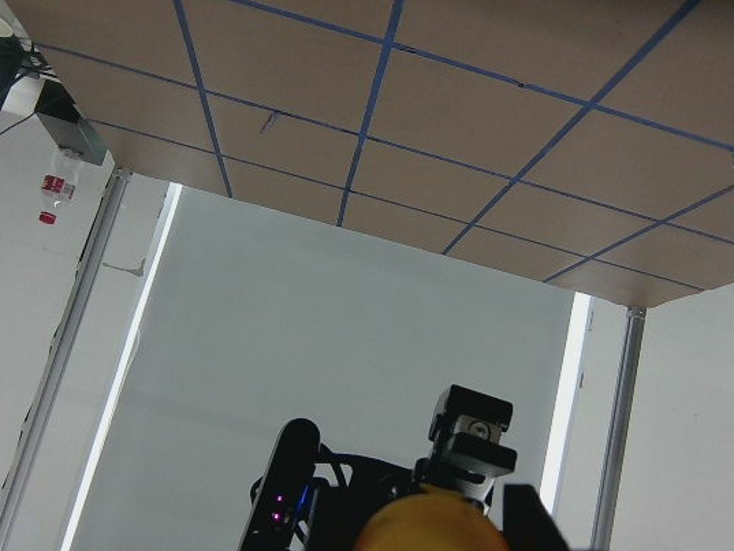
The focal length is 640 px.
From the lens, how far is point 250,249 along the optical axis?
7.989 ft

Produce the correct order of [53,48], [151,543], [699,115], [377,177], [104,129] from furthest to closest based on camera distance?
[151,543]
[104,129]
[377,177]
[53,48]
[699,115]

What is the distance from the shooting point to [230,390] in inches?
92.37

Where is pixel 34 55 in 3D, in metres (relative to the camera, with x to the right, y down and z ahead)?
(-0.555, -0.368, 1.081)

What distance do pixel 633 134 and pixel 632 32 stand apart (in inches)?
7.46

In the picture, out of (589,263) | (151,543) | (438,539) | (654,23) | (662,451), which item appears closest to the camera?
(438,539)

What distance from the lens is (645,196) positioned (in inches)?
35.55

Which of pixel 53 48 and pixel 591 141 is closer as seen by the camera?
pixel 591 141

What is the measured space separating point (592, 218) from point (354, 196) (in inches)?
16.62

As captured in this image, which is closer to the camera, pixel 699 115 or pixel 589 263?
pixel 699 115

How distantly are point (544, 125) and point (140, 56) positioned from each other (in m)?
0.541

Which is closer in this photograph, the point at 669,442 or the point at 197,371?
the point at 197,371

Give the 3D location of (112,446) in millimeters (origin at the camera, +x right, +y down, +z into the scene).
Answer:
(-914, 615, 2287)

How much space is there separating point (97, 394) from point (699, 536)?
7.786ft

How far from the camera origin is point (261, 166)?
114.8cm

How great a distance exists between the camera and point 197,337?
237.1 cm

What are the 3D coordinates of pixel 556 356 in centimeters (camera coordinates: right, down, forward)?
(73.9, 31.4, 245.3)

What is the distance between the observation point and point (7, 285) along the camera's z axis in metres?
2.320

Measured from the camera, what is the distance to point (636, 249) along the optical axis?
1.107m

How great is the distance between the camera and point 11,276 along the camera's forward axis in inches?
91.54

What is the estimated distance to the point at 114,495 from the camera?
2.261m

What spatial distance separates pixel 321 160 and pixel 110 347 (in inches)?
63.36

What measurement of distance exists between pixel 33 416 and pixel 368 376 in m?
1.348
